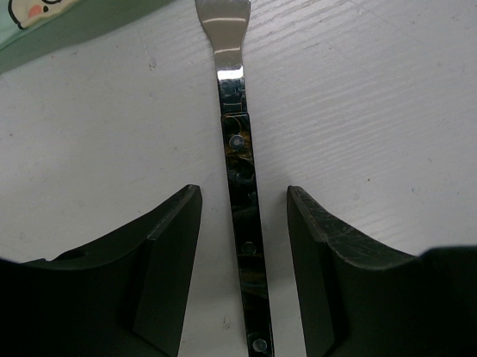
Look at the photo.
Depth-wise, along the approach, the fork located at (235, 116) lies in front of the fingers by 2.4 centimetres.
